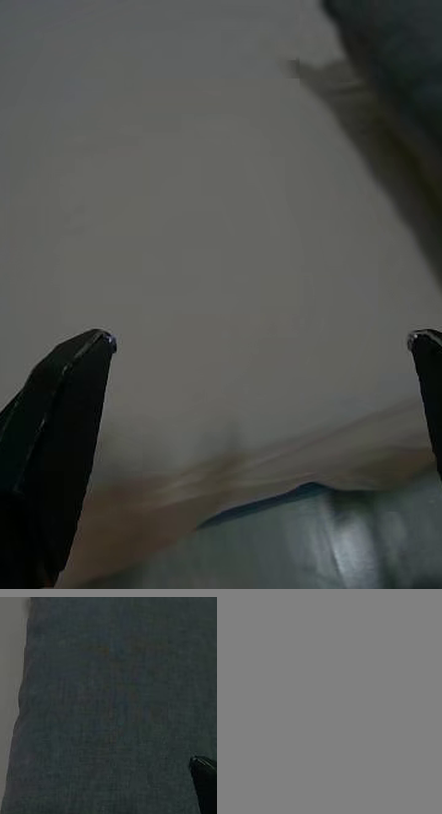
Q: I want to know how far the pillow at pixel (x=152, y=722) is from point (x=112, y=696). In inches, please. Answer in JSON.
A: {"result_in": 1.4}
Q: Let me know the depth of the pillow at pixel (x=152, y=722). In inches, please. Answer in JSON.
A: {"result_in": 10.8}
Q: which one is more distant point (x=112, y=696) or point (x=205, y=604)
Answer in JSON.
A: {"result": "point (x=205, y=604)"}
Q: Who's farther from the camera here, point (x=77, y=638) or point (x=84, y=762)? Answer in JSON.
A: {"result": "point (x=77, y=638)"}
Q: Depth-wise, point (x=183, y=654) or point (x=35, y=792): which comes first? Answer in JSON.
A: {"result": "point (x=35, y=792)"}
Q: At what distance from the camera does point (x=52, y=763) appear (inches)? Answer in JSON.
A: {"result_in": 9.7}
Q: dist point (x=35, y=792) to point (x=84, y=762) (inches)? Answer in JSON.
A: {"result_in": 1.5}
